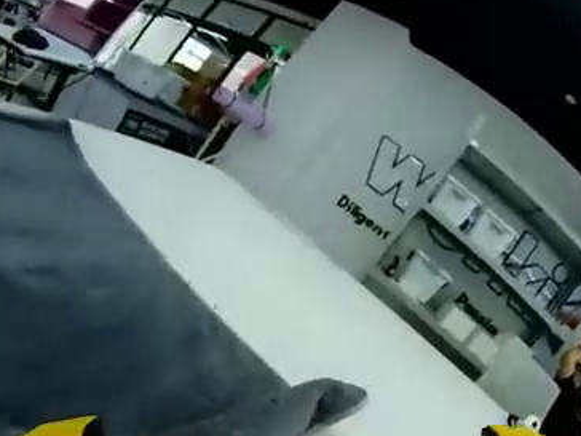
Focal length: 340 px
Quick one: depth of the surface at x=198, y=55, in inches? 161.4 in from the camera.
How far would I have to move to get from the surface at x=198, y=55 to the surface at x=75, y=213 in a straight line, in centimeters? 447.6 cm or so.
